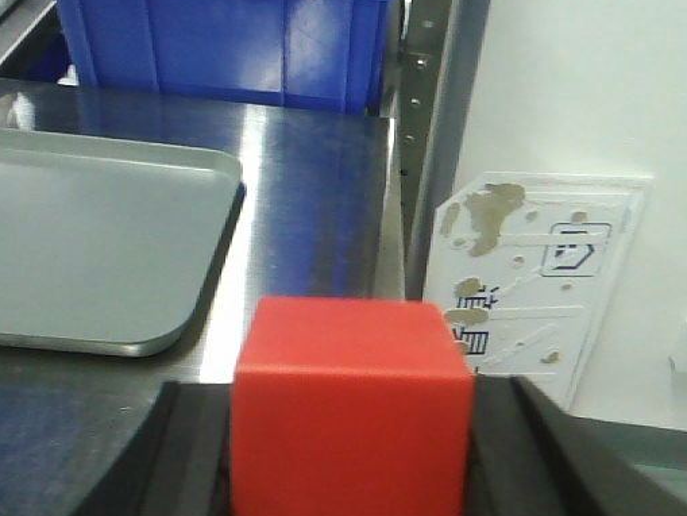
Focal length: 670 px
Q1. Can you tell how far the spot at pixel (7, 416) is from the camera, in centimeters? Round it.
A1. 35 cm

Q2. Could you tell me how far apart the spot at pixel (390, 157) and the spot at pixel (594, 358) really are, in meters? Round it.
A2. 0.74 m

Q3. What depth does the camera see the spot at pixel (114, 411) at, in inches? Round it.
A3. 14 in

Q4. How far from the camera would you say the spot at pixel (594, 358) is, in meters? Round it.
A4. 1.17 m

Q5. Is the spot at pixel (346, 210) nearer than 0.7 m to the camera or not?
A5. yes

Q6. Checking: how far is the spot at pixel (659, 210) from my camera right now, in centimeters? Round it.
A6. 98 cm

